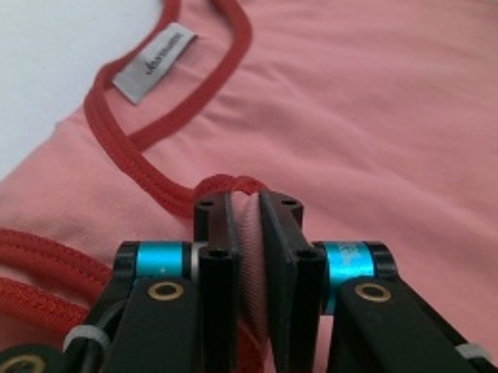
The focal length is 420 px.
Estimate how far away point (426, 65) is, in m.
0.206
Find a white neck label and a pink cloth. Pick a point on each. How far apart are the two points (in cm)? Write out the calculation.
White neck label: at (148, 65), depth ≈ 19.6 cm
Pink cloth: at (410, 108), depth ≈ 18.8 cm
Difference in the image plane ≈ 12.2 cm
Depth difference = 19.6 - 18.8 = 0.8 cm
Total distance = √(difference in the image plane² + depth difference²) = √(12.2² + 0.8²) = 12.2 cm
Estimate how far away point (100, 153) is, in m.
0.157
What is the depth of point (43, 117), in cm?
18.3
